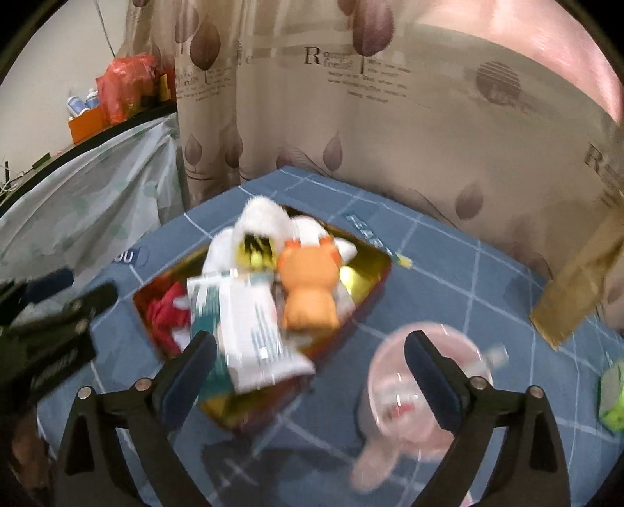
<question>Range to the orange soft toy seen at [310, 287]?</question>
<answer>19.5 cm</answer>
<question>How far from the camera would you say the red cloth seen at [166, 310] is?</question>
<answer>19.0 cm</answer>
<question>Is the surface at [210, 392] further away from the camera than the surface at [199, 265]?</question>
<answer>Nope</answer>
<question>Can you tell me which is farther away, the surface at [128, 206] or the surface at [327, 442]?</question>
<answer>The surface at [128, 206]</answer>
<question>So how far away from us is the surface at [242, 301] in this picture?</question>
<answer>18.2 cm</answer>
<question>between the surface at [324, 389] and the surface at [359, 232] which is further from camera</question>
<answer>The surface at [359, 232]</answer>
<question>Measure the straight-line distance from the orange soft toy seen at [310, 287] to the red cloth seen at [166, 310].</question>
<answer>13.5 cm</answer>
